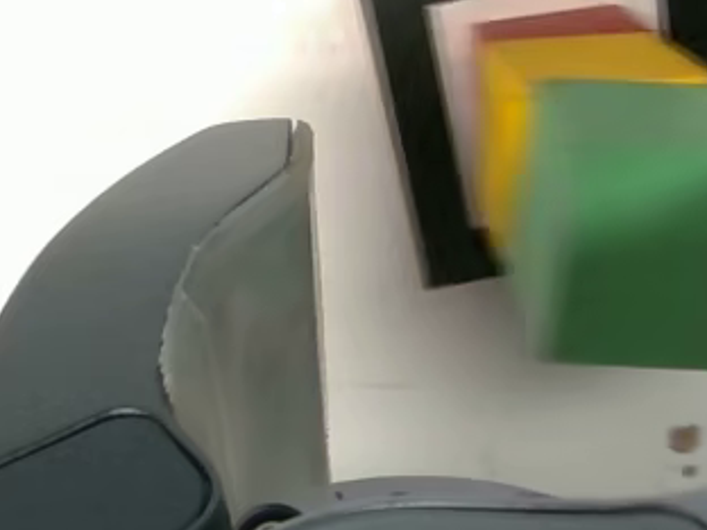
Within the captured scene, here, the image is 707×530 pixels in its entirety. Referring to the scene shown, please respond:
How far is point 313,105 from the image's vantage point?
0.256 metres

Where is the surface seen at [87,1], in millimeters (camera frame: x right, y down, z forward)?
(-75, -74, 241)

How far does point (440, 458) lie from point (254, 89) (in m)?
0.147

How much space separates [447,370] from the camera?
30.0cm

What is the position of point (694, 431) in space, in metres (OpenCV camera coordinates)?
(0.116, 0.056, 0.312)

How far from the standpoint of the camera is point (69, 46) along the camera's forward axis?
247 millimetres

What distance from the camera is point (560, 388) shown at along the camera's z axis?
30.4cm

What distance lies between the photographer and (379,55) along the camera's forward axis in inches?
9.83

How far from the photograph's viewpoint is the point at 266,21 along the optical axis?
0.245 meters

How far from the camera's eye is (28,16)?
0.797 ft

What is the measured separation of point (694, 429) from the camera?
0.312 metres

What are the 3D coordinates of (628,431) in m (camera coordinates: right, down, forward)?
(0.094, 0.057, 0.312)

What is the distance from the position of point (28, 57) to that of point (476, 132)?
13.3cm

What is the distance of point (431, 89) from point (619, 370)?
0.117 meters

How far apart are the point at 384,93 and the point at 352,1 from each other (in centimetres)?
2.8

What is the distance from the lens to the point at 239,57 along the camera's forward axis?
0.249 meters
